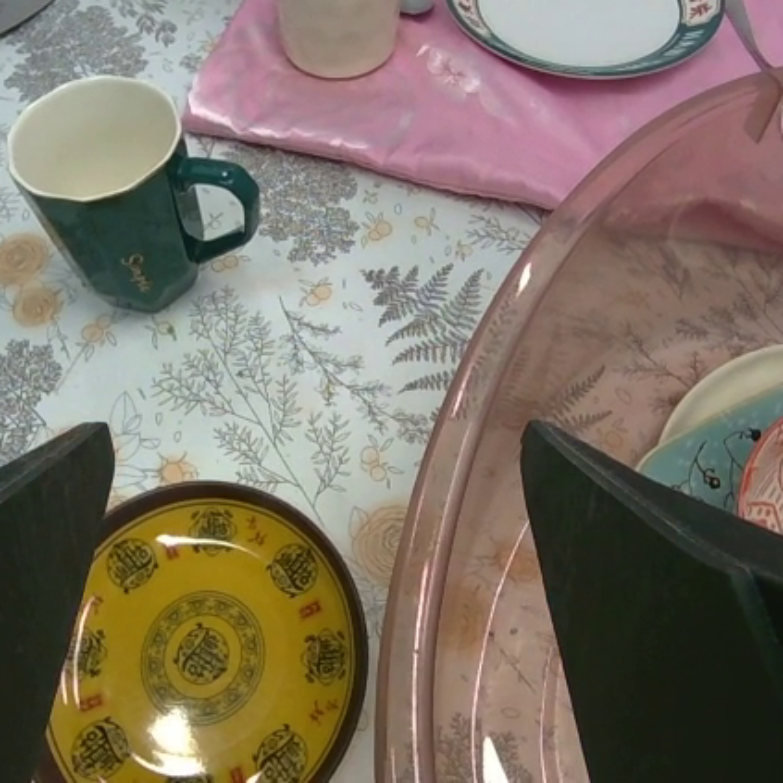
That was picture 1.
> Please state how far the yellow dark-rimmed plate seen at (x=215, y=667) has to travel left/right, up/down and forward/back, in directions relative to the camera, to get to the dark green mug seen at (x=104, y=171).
Left 64 millimeters, up 228 millimeters, forward 52 millimeters.
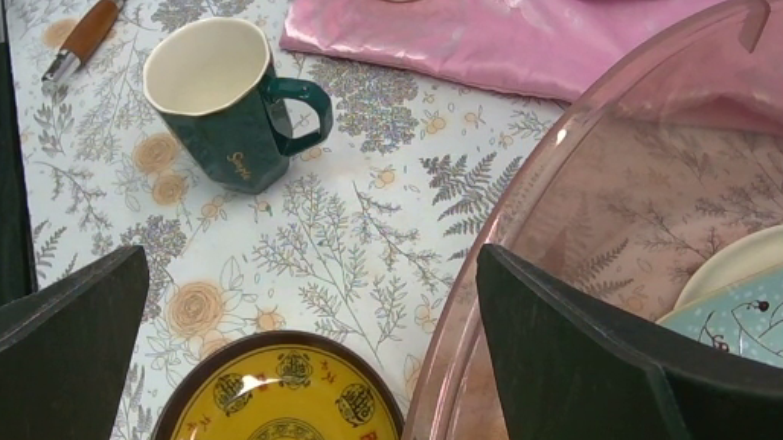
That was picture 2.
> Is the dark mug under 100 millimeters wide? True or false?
True.
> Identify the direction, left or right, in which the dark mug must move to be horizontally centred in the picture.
Right.
